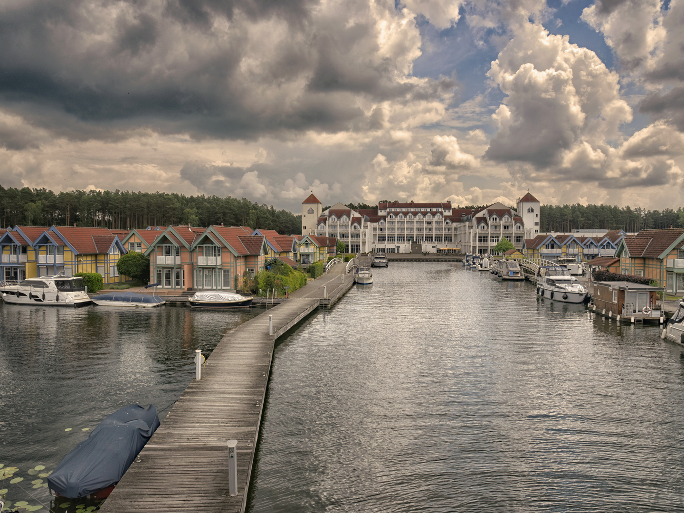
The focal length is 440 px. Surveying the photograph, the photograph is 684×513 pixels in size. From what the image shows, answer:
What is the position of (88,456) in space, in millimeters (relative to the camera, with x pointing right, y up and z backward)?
(-6908, -5441, -11925)

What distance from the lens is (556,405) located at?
722 inches

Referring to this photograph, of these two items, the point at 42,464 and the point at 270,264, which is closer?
the point at 42,464

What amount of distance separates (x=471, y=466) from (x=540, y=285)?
4388cm

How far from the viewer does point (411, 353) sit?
26.3 meters

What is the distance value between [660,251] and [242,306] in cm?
4051

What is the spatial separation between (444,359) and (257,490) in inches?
600

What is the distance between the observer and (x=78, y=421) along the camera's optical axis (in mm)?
15952

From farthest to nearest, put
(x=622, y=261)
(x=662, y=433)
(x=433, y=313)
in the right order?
(x=622, y=261) → (x=433, y=313) → (x=662, y=433)

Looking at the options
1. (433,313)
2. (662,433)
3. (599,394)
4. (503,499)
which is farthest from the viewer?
(433,313)

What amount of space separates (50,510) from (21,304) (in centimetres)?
4005

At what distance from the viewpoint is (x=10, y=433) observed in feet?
49.4

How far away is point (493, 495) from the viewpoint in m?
12.1

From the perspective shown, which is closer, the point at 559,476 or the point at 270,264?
the point at 559,476

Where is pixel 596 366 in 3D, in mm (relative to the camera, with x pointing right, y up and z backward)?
(13670, -5915, -23972)

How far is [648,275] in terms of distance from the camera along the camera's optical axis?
46113mm

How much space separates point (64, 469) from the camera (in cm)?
1150

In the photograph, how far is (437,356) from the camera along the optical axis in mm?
25715

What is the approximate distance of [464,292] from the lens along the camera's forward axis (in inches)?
2169

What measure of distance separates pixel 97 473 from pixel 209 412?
168 inches

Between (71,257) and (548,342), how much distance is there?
47.7 meters

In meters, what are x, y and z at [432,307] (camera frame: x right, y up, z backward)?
(8.87, -4.99, -43.55)

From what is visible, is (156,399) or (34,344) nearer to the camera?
(156,399)
